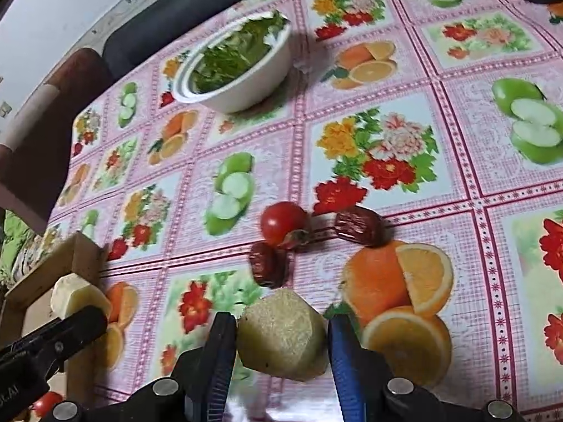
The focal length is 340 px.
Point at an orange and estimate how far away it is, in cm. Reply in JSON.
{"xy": [426, 267], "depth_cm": 17.4}
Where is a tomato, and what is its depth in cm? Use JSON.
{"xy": [284, 224], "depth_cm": 20.8}
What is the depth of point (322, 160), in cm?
25.8
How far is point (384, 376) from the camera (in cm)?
8.3
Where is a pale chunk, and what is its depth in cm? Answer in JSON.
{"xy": [281, 334], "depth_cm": 11.2}
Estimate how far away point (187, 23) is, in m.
1.25
